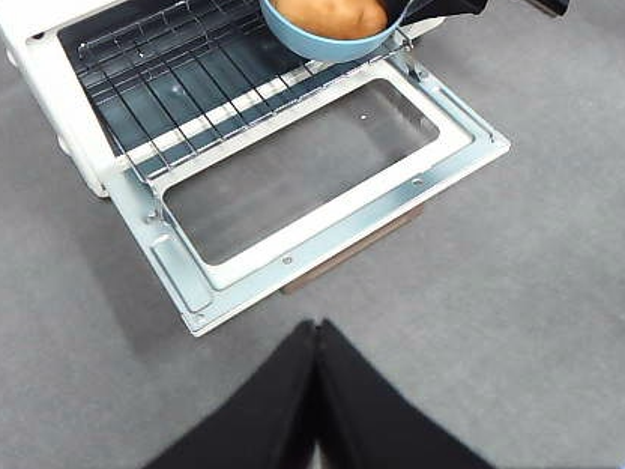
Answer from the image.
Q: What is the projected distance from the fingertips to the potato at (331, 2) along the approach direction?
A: Approximately 41.9 cm
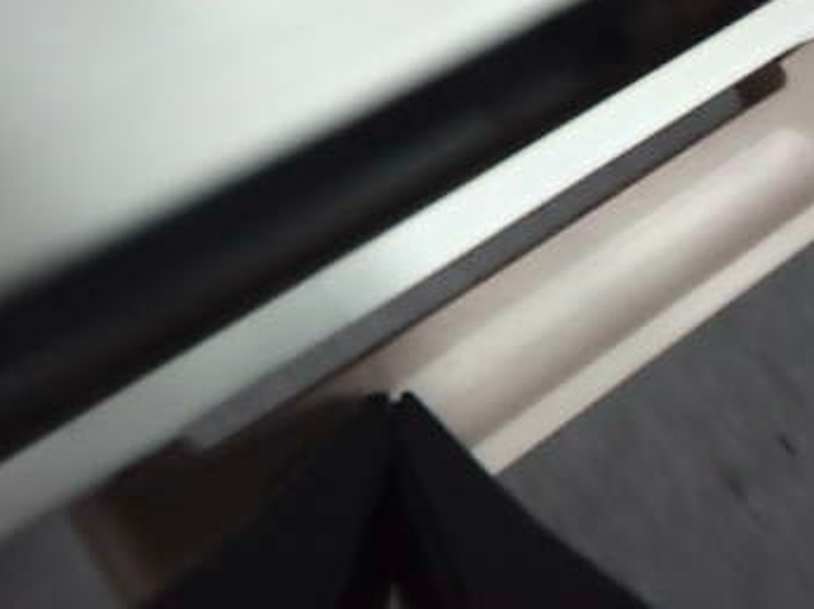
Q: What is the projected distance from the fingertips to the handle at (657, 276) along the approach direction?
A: Approximately 2.8 cm
